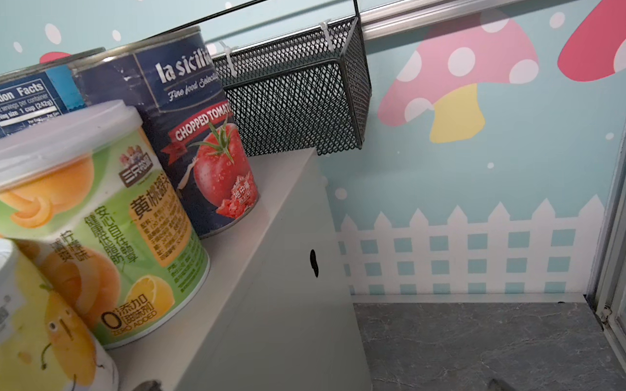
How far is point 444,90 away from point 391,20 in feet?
0.36

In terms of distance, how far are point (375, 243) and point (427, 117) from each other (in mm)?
224

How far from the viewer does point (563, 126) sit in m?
0.42

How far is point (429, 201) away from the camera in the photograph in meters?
0.52

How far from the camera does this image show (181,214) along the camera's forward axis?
171mm

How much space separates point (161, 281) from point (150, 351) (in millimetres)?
29

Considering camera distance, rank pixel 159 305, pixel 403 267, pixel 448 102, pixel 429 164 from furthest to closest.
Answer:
pixel 403 267 → pixel 429 164 → pixel 448 102 → pixel 159 305

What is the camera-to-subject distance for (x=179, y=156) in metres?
0.19

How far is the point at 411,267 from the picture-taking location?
0.58 m

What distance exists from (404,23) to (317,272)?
0.29 meters

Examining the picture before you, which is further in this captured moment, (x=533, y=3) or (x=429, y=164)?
(x=429, y=164)

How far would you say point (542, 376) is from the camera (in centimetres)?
40.9

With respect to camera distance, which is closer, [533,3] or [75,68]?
[75,68]

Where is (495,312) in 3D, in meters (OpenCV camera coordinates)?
(0.296, 0.178, 0.506)

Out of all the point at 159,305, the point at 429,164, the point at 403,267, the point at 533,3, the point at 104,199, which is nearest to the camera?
the point at 104,199

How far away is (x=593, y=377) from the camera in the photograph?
0.39 m

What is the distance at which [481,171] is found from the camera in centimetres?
47.3

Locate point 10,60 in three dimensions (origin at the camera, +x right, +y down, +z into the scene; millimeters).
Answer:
(-526, -218, 601)

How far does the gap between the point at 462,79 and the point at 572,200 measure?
9.15 inches

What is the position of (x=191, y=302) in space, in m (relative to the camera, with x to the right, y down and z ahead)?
(-0.061, 0.051, 0.164)

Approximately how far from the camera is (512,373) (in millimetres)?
422

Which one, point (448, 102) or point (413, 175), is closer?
point (448, 102)

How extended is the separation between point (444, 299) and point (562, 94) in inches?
13.63
